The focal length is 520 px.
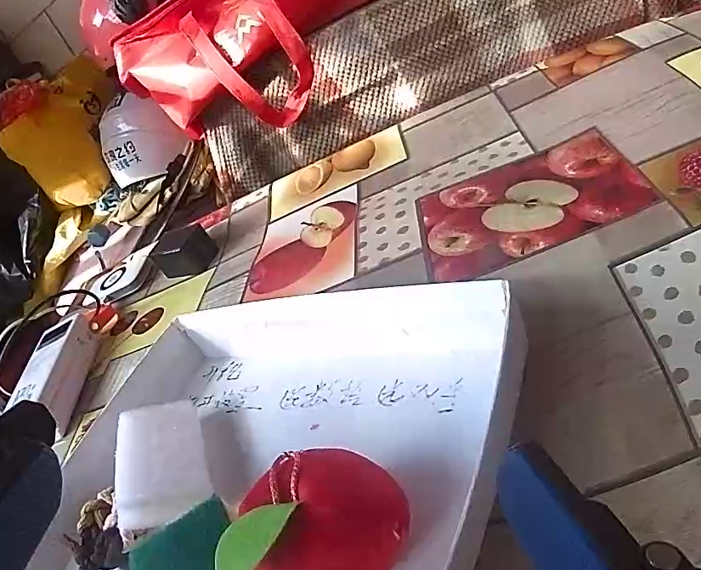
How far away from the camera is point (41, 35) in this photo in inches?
35.78

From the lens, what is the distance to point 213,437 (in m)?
0.31

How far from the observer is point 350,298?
11.22 inches

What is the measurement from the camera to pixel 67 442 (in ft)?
1.27

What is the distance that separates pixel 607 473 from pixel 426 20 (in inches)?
22.00

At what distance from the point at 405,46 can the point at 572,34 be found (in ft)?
0.69

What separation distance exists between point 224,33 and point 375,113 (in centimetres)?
22.1

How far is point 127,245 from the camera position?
2.698ft

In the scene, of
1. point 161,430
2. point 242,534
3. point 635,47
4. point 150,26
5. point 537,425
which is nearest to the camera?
point 242,534

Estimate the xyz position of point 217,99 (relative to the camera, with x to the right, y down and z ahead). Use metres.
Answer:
(-0.177, -0.256, 0.674)

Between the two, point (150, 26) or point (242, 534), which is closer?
point (242, 534)

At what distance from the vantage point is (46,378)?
41.3 cm

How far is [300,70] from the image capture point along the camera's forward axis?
58.1 centimetres

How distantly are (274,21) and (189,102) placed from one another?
175 mm

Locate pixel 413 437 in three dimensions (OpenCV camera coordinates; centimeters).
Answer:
(3.1, 7.3, 24.3)

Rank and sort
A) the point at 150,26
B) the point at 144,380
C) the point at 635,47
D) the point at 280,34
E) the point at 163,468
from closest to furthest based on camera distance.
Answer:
the point at 163,468
the point at 144,380
the point at 635,47
the point at 280,34
the point at 150,26

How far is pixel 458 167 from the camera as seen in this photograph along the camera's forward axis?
42.7 centimetres

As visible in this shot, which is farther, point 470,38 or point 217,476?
point 470,38

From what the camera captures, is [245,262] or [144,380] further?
[245,262]

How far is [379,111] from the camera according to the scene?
2.169ft

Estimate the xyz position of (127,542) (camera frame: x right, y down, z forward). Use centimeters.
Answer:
(-11.5, 13.8, 23.7)

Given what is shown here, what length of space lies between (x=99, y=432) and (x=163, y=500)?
3.88 inches

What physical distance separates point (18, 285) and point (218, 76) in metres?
0.61
